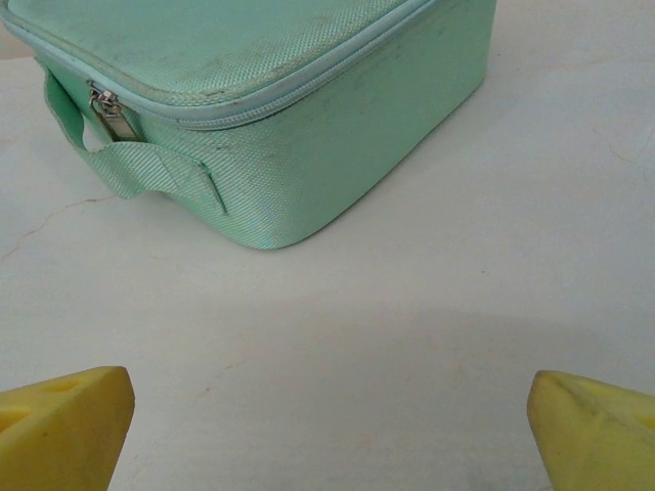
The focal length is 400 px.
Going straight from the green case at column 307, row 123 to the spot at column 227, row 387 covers 114 mm.
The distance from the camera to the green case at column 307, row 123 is 165 mm.
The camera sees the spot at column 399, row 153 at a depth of 223 mm.
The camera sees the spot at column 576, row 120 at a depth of 237 mm.
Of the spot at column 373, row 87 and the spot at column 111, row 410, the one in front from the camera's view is the spot at column 111, row 410.
